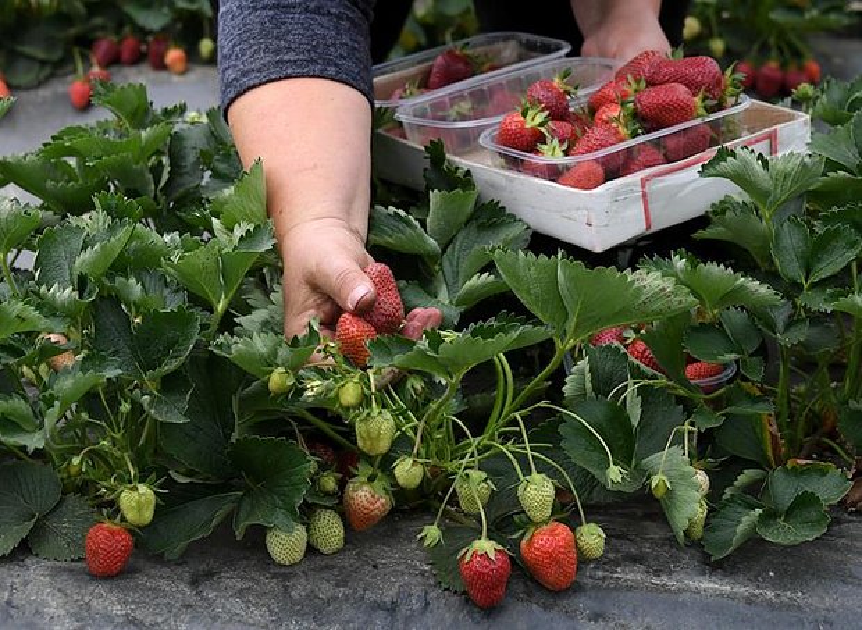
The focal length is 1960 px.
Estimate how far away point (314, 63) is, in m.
1.289
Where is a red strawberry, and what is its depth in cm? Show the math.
Position in the image: (551, 555)
Opposite edges: (544, 525), (559, 590)
Apparent span = √((559 - 544)² + (590 - 525)²) = 67 px
True span ≈ 3.8 cm
Distance = focal length × true span / apparent span = 1960 × 3.8 / 67 = 111.2 cm
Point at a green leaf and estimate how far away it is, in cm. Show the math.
Position in the image: (715, 284)
Opposite edges: (645, 263), (776, 302)
Apparent span = √((776 - 645)² + (302 - 263)²) = 137 px
True span ≈ 7.9 cm
Distance = focal length × true span / apparent span = 1960 × 7.9 / 137 = 113.0 cm
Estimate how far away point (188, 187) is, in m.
1.417
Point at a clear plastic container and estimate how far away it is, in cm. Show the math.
Position in the image: (631, 148)
Opposite edges: (495, 164), (745, 131)
Apparent span = √((745 - 495)² + (164 - 131)²) = 252 px
True span ≈ 17.2 cm
Distance = focal length × true span / apparent span = 1960 × 17.2 / 252 = 133.8 cm
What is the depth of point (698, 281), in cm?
113.0
